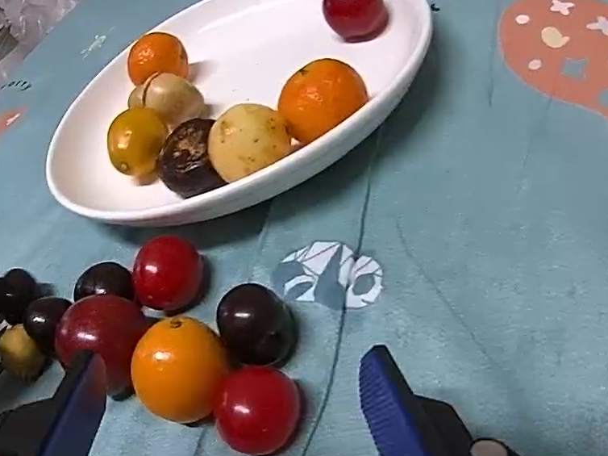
The nearer to the camera, of the white oval plate and the red cherry tomato at column 258, row 400, is the red cherry tomato.
To grasp the orange at column 177, row 364, the gripper must open about 0.03 m.
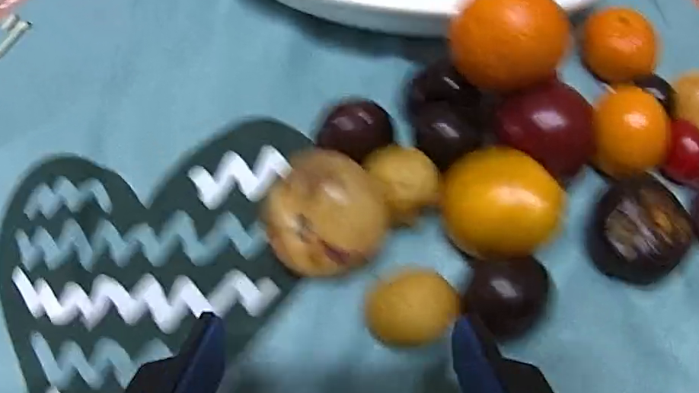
To grasp the small yellow fruit at column 411, row 308, the gripper must open about 0.03 m.
